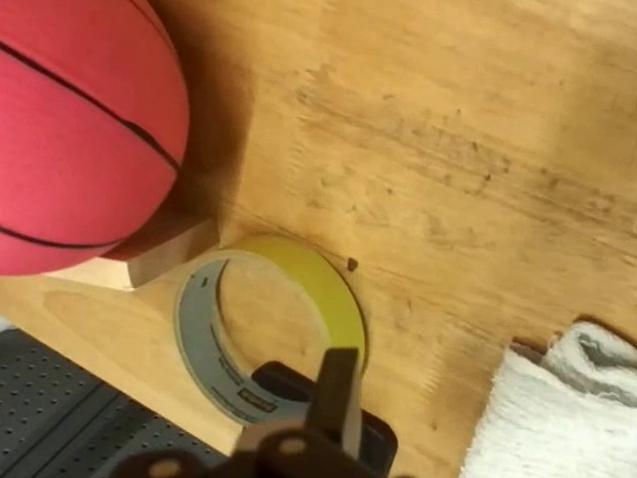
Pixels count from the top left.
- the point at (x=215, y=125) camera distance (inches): 12
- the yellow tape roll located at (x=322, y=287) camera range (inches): 11
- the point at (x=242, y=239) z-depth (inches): 13
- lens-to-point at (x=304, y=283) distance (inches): 11
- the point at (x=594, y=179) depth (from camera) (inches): 9
